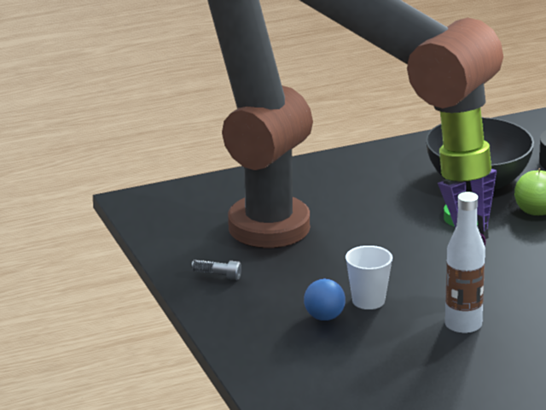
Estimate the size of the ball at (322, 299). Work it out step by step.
Actual span: about 6.5 cm
Edge pixels: (304, 299), (345, 299)
Span in pixels = 345 - 304 = 41 px
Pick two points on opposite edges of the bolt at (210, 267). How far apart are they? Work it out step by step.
Actual span: about 8.6 cm
Edge pixels: (192, 265), (241, 271)
Span in pixels = sqrt((241 - 192)^2 + (271 - 265)^2) = 49 px
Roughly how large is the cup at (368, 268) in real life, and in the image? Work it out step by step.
Actual span: about 10.3 cm
Edge pixels: (368, 246), (368, 308)
Span in pixels = 308 - 246 = 62 px
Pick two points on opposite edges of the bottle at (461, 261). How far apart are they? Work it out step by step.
Actual span: about 5.8 cm
Edge pixels: (447, 261), (484, 262)
Span in pixels = sqrt((484 - 447)^2 + (262 - 261)^2) = 37 px
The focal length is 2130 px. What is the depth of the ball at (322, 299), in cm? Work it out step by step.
Distance from the camera = focal length * actual span / span in pixels = 2130 * 6.5 / 41 = 337.7 cm
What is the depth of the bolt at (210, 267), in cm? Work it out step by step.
Distance from the camera = focal length * actual span / span in pixels = 2130 * 8.6 / 49 = 373.8 cm
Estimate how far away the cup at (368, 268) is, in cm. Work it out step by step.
Distance from the camera = focal length * actual span / span in pixels = 2130 * 10.3 / 62 = 353.9 cm
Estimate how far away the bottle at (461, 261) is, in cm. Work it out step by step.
Distance from the camera = focal length * actual span / span in pixels = 2130 * 5.8 / 37 = 333.9 cm
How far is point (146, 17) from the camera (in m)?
6.737
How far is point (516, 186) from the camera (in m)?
3.738
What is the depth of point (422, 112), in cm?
611.3
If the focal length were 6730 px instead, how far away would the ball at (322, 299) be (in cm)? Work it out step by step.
Distance from the camera = focal length * actual span / span in pixels = 6730 * 6.5 / 41 = 1067.0 cm
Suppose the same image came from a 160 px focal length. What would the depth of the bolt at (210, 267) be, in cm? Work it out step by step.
Distance from the camera = focal length * actual span / span in pixels = 160 * 8.6 / 49 = 28.1 cm
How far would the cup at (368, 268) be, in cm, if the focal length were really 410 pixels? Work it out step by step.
Distance from the camera = focal length * actual span / span in pixels = 410 * 10.3 / 62 = 68.1 cm
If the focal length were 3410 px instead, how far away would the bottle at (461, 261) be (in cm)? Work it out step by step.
Distance from the camera = focal length * actual span / span in pixels = 3410 * 5.8 / 37 = 534.5 cm
